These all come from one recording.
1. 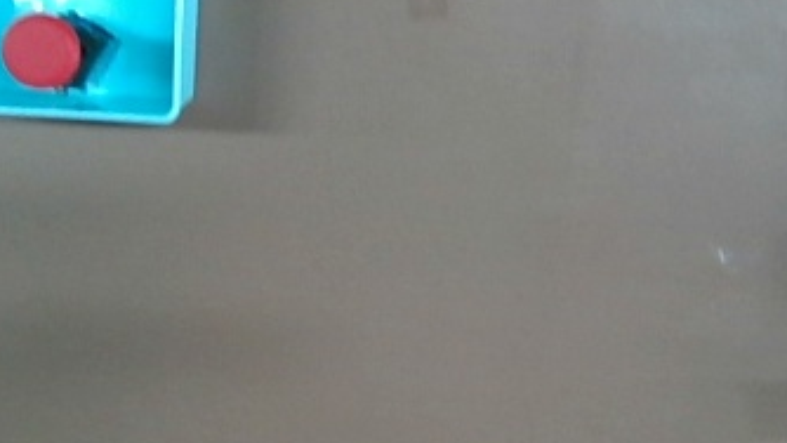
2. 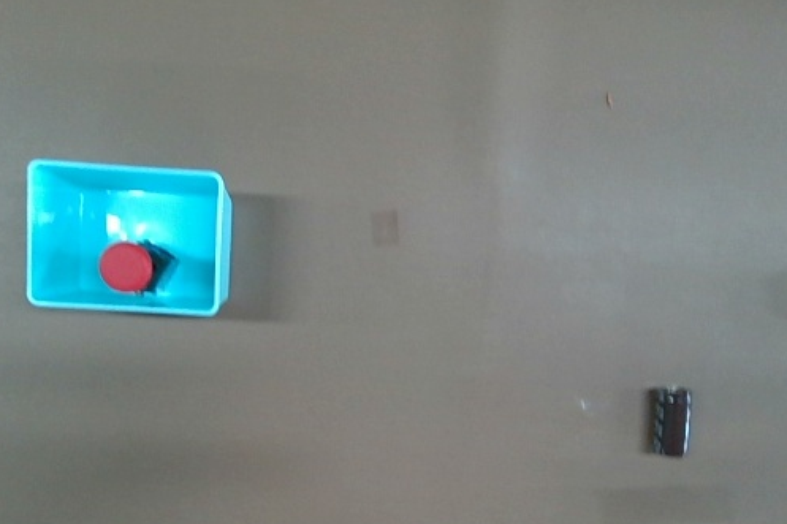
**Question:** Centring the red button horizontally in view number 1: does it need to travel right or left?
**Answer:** right

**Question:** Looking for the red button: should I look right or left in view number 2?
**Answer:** left

